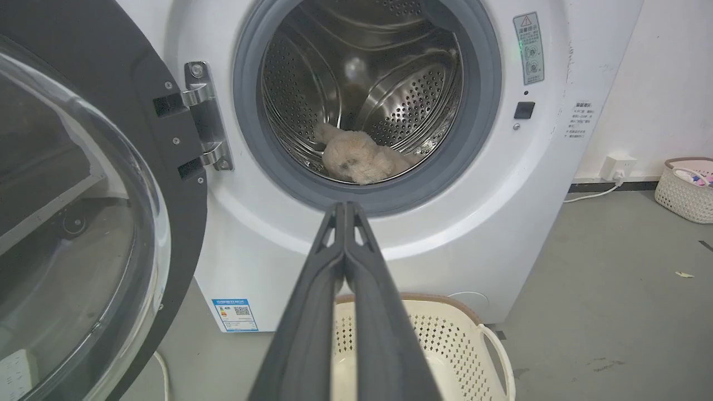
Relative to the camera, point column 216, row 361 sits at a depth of 55.6 cm.
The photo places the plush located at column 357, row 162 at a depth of 48.8 cm.
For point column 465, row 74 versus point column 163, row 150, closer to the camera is point column 163, row 150.
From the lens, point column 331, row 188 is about 47.4 cm away.
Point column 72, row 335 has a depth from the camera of 24.7 cm.
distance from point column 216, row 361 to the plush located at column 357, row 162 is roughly 50.2 cm
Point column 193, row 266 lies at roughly 35.1 cm from the camera.
